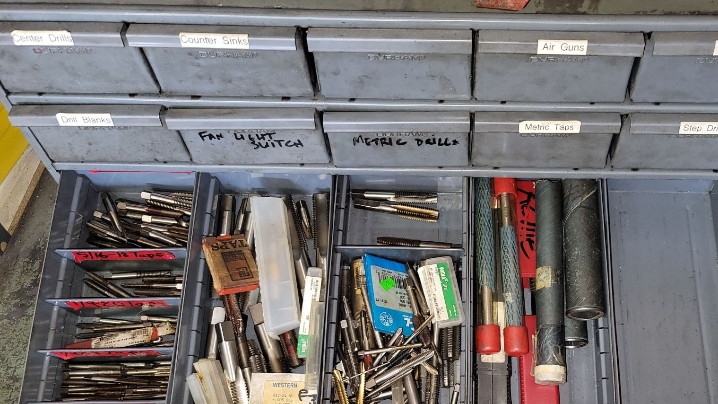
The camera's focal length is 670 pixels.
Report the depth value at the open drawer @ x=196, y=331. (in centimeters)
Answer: 59 centimetres.
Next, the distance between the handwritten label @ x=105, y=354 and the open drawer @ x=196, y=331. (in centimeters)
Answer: 8 centimetres.
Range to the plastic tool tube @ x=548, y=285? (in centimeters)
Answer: 60 centimetres.
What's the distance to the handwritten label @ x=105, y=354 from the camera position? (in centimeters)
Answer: 59 centimetres.
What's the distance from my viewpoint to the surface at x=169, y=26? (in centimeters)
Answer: 47 centimetres.
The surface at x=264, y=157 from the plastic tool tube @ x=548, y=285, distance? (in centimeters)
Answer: 27 centimetres.
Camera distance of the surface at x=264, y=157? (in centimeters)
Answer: 58 centimetres.
